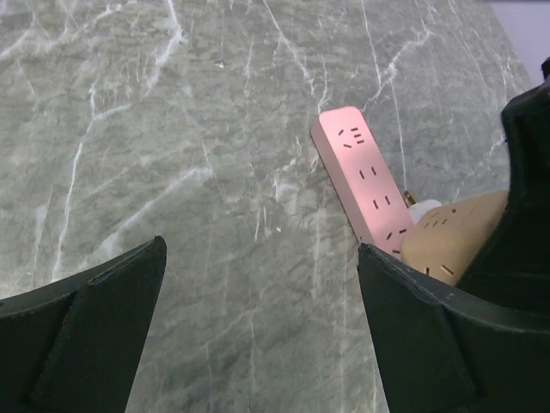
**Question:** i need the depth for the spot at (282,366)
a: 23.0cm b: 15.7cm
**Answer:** a

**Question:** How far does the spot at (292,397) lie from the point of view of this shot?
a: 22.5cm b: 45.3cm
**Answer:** a

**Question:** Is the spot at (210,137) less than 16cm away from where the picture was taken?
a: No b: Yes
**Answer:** a

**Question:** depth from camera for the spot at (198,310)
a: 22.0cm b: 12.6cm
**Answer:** a

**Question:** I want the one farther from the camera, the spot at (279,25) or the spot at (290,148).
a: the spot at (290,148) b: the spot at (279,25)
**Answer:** b

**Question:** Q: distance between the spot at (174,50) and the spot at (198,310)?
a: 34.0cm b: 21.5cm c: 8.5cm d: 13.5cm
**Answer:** b

